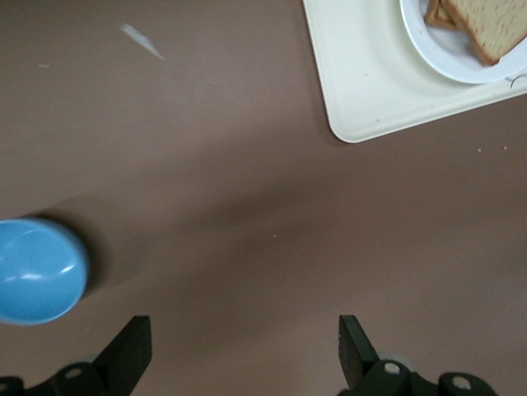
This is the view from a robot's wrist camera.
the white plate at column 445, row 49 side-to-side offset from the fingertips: 239 mm right.
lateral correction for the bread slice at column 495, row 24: Right.
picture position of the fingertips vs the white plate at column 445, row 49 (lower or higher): Lower.
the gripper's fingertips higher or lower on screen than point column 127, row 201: Lower.
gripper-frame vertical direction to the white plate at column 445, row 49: Up.
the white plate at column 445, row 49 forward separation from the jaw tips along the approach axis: 261 mm.
